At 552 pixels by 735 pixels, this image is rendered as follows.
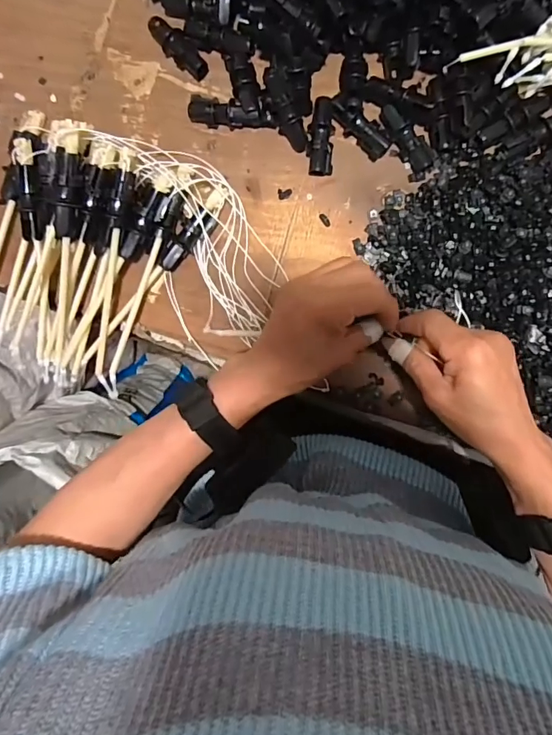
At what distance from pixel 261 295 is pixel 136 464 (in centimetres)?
18.5

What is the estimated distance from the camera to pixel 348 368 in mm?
422

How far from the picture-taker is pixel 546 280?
1.208 feet

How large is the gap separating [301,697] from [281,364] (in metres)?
0.187

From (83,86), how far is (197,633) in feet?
1.533

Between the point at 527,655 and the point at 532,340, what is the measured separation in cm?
24.3

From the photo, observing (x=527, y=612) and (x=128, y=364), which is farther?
(x=128, y=364)

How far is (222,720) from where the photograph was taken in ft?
0.596

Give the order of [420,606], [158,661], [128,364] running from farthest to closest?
[128,364] > [420,606] > [158,661]

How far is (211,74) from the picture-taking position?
0.412 meters

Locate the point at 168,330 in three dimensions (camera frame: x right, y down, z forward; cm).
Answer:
(-10.1, -3.8, 43.8)

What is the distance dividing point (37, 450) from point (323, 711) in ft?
1.737

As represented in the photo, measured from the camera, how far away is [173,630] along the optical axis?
0.709 ft

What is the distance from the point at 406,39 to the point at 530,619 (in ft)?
1.381

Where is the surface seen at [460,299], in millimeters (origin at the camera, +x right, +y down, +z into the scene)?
(160, -61, 390)

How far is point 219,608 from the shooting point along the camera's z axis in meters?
0.218

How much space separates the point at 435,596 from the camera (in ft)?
0.782

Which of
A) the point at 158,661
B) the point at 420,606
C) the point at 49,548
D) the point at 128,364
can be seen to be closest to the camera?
the point at 158,661

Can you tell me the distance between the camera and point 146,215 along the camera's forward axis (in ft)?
1.274

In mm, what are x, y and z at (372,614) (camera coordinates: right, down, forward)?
(44, 108, 221)

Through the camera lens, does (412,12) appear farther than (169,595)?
Yes

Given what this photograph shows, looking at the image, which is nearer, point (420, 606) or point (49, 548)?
point (420, 606)

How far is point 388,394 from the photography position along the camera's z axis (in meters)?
0.418
